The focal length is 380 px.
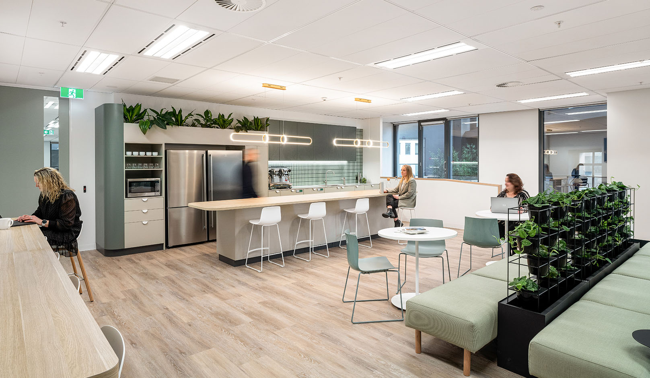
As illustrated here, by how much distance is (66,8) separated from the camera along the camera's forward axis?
10.1ft

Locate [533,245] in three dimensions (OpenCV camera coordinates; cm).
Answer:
(140, 38, 256)

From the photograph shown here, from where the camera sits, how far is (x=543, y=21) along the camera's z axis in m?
3.33

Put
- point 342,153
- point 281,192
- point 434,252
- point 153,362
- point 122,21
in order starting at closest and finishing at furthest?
point 153,362 < point 122,21 < point 434,252 < point 281,192 < point 342,153

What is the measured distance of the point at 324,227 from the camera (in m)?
6.55

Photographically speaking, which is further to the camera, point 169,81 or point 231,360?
point 169,81

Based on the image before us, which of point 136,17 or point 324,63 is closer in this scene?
point 136,17

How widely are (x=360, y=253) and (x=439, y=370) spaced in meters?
3.64

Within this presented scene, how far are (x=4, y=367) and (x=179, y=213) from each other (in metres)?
5.83

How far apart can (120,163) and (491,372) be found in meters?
5.90

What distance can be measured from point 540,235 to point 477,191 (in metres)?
5.77

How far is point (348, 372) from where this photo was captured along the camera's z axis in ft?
8.76

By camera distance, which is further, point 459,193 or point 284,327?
point 459,193

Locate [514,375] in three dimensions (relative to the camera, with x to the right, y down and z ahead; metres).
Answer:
(1.30, 1.29, 2.63)

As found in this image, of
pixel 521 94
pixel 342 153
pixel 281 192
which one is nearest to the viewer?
pixel 521 94

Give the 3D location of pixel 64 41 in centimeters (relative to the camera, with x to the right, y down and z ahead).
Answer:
(-264, -150, 387)

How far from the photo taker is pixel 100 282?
4.73 meters

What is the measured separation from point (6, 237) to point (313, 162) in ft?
22.2

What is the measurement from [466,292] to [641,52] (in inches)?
144

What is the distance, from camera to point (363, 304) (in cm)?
397

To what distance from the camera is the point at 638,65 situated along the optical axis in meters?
4.81

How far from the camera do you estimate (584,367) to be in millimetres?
2023

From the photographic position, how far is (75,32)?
3615 mm
